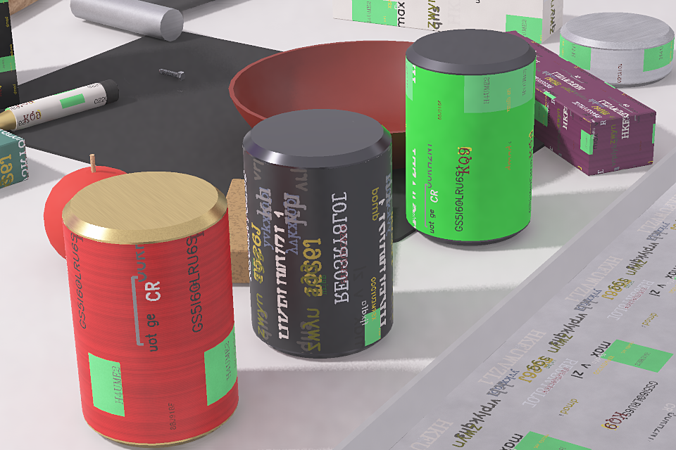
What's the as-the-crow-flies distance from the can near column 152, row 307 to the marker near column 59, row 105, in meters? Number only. 0.450
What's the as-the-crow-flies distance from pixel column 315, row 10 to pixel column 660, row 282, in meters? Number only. 1.205
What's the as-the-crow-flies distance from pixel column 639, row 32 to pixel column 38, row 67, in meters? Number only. 0.465
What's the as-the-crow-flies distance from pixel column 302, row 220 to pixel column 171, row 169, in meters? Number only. 0.282
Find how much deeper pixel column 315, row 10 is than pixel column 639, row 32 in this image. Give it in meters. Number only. 0.192
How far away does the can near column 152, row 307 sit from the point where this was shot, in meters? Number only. 0.672
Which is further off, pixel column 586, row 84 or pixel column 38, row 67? pixel column 38, row 67
